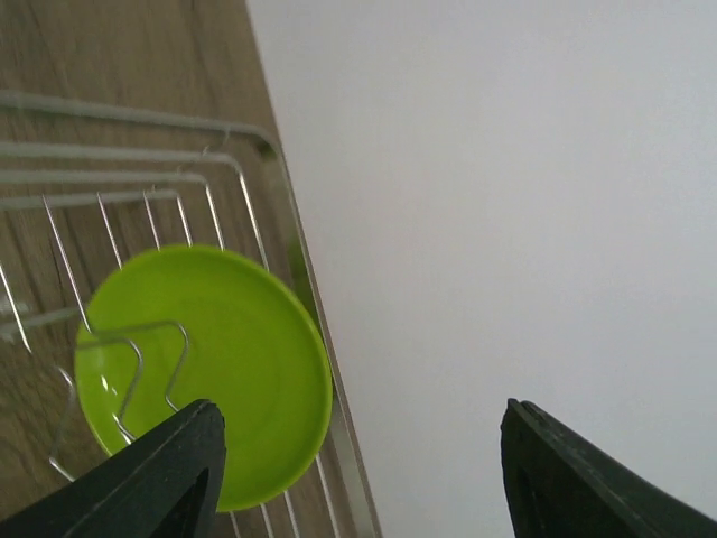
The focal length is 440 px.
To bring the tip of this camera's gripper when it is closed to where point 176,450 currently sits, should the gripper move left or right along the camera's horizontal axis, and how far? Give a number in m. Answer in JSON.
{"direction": "left", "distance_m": 0.031}

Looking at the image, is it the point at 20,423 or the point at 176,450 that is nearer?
the point at 176,450

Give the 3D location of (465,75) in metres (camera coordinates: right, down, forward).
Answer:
(0.093, -0.165, 0.371)

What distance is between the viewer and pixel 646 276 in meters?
0.337

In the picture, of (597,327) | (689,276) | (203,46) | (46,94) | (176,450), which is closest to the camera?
(176,450)

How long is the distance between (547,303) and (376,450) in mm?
259

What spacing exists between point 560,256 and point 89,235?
354 millimetres

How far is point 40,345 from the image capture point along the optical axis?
0.245 meters

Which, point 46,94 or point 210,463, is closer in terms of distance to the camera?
point 210,463

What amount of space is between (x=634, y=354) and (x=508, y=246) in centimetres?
13.3

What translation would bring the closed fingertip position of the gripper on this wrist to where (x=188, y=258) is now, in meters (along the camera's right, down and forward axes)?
(-0.089, -0.040, 0.132)

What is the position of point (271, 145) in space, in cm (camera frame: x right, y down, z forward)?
(-5.2, -7.6, 26.9)

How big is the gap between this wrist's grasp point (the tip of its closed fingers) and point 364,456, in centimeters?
45.7

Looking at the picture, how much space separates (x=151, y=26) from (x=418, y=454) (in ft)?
1.563

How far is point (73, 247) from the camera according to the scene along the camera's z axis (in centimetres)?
26.9

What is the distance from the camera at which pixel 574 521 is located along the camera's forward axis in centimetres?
6.5

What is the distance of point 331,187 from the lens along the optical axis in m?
0.457

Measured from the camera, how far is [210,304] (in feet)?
0.776

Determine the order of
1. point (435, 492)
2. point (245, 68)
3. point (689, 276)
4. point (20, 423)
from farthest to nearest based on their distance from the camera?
point (435, 492) > point (245, 68) > point (689, 276) > point (20, 423)

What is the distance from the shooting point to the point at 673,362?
0.341 m

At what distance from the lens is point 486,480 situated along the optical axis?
1.445 feet

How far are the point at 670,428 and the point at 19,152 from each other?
50.2 cm

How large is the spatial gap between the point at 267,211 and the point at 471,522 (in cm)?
38.9

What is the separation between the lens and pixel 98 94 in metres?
0.297

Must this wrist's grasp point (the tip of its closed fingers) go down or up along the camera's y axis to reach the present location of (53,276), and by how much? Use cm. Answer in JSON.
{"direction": "up", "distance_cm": 3.0}

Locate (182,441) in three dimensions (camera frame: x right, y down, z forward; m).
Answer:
(-0.030, 0.029, 0.074)

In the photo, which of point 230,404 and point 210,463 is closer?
point 210,463
